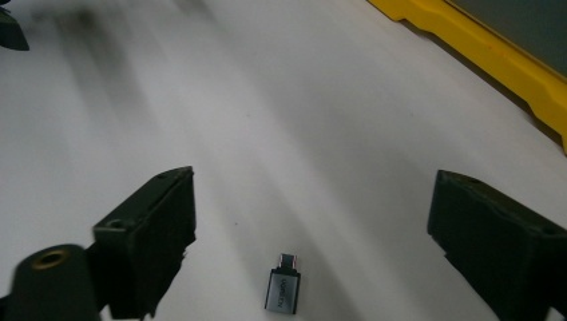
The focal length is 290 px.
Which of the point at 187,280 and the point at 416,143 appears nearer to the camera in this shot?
the point at 187,280

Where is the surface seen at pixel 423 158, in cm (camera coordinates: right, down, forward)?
(8.2, -0.1, 16.9)

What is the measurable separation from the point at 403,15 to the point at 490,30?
6.0cm

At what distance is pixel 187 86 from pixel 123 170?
7.4cm

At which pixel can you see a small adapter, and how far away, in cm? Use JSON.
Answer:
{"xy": [284, 292], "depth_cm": 13.5}

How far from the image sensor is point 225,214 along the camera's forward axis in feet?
0.536

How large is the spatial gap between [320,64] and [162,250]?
175mm

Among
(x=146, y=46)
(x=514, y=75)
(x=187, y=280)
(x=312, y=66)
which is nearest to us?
(x=187, y=280)

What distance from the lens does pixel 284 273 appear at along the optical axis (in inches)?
5.47

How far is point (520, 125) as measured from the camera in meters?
0.174

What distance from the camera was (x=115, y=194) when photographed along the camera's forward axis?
17.6cm

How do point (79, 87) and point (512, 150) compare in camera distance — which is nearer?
point (512, 150)

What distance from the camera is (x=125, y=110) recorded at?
20.7cm

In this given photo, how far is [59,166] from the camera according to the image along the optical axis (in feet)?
0.619

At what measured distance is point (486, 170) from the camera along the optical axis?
162 mm

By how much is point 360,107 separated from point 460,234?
122 millimetres

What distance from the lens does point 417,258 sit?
0.143 m

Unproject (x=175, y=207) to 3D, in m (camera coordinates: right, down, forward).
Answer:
(-0.030, 0.013, 0.081)
